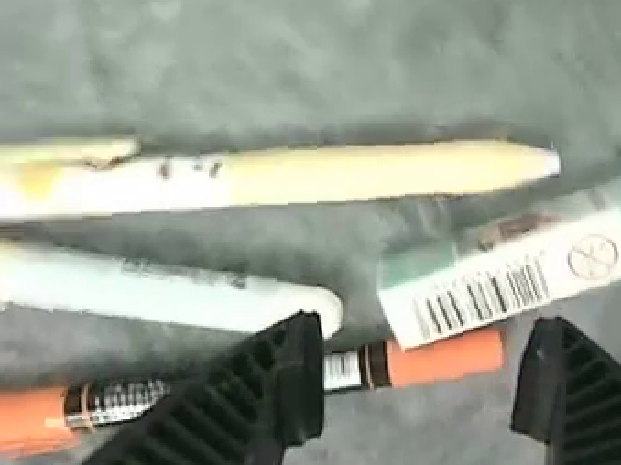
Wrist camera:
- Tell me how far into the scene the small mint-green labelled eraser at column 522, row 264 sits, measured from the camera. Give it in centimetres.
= 16.7
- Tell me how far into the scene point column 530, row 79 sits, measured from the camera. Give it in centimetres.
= 16.9
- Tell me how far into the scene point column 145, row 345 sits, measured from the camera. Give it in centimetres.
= 20.2
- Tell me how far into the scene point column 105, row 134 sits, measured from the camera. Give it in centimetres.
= 18.5
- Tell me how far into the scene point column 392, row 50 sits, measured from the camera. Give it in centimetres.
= 17.1
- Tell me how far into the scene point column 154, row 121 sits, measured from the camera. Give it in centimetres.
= 18.3
